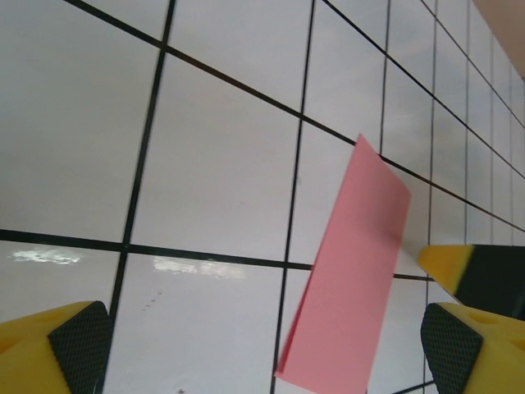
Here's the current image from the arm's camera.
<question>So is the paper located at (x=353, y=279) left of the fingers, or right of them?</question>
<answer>right</answer>
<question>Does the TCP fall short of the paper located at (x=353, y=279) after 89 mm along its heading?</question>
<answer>yes</answer>
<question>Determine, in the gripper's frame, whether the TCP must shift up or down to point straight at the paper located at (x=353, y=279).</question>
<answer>down</answer>
